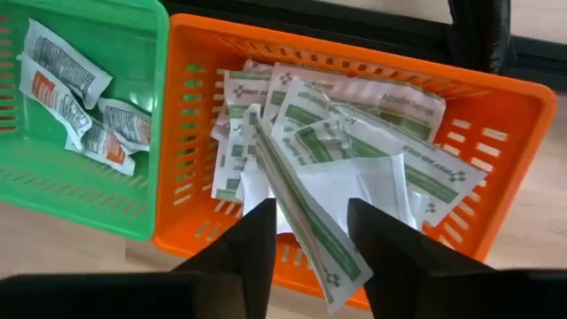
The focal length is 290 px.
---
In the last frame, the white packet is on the left.
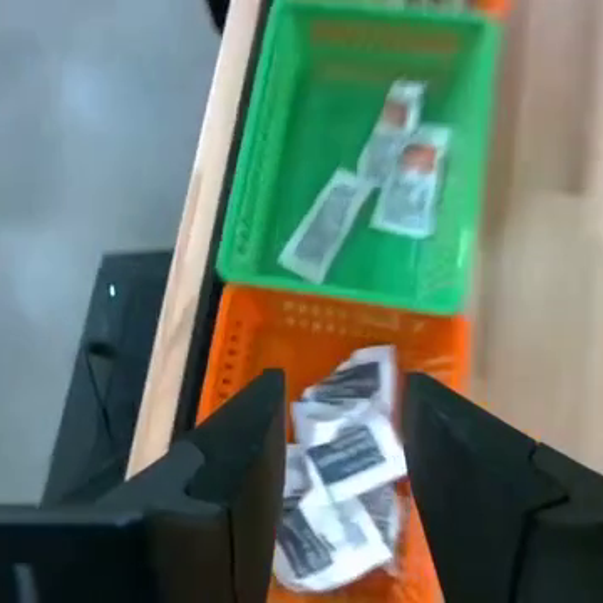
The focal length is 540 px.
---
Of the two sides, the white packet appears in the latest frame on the right.
